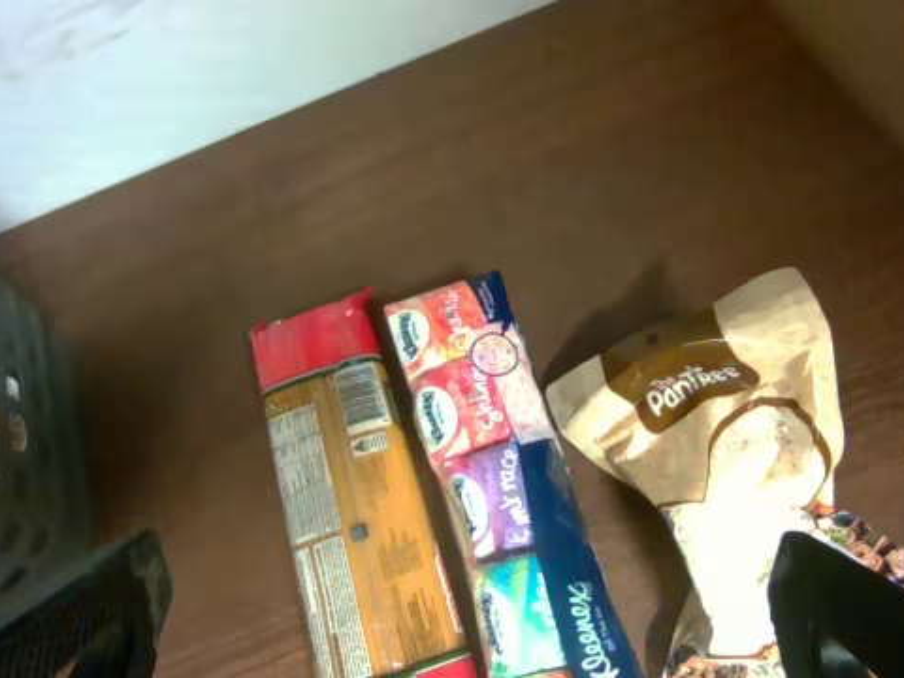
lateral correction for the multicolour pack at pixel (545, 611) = right
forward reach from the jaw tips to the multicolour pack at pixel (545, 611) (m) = 0.133
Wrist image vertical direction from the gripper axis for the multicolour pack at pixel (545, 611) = down
